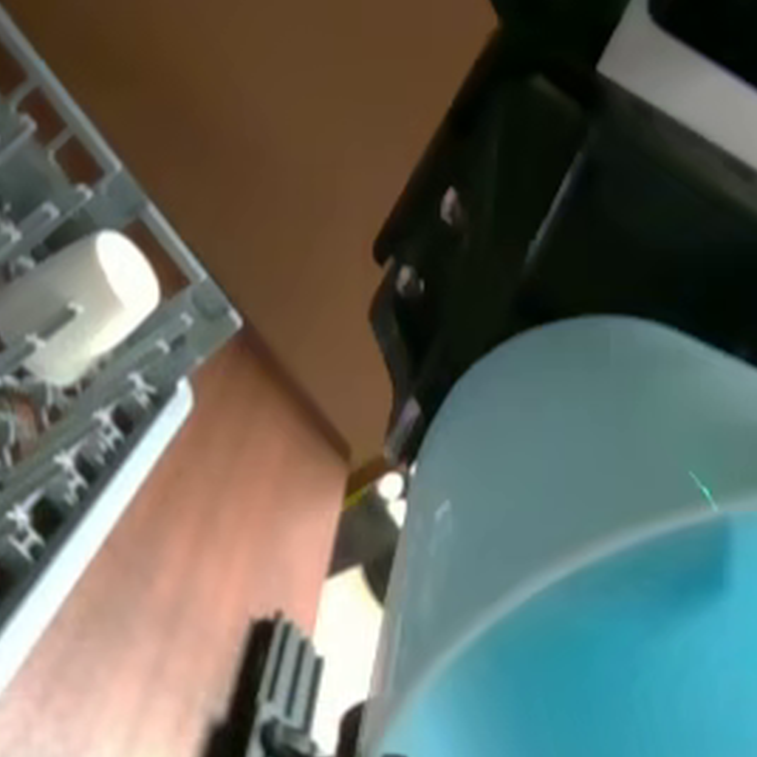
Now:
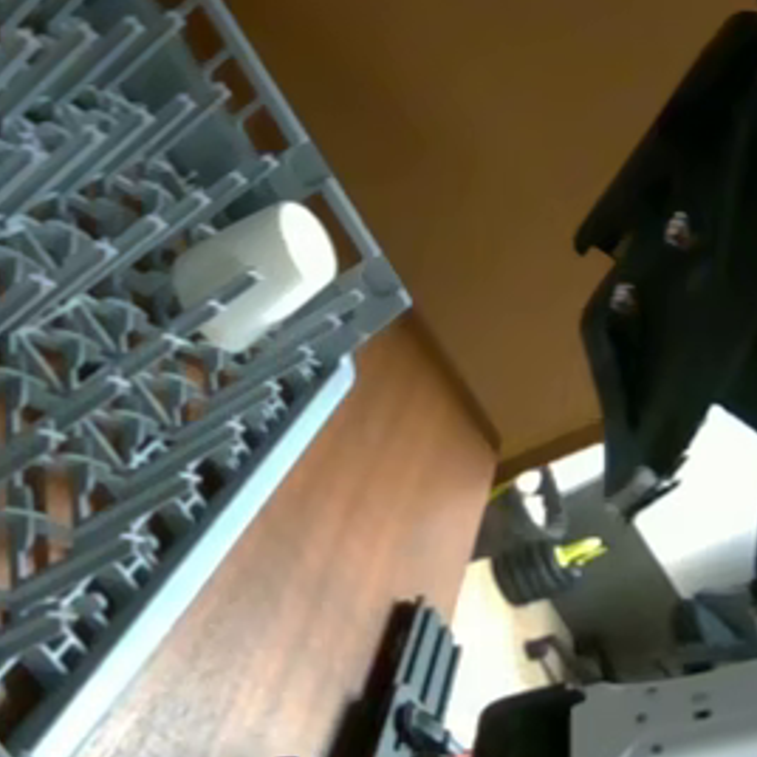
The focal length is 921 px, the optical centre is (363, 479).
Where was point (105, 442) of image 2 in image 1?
out of view
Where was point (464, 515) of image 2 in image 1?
[319, 528]
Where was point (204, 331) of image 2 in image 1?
[28, 367]
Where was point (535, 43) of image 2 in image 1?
[344, 63]
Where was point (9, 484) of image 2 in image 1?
out of view
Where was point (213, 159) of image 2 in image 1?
[27, 191]
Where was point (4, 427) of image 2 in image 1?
out of view
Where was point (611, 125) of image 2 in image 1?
[424, 139]
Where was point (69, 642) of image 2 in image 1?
out of view
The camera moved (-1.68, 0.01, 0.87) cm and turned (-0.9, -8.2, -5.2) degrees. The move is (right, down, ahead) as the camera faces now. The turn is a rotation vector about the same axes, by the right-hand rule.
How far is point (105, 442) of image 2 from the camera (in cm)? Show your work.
Same point in image 1: out of view, so can't triangulate
Depth ~ 49.9 cm
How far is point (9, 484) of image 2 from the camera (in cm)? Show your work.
Same point in image 1: out of view, so can't triangulate
Depth ~ 43.7 cm
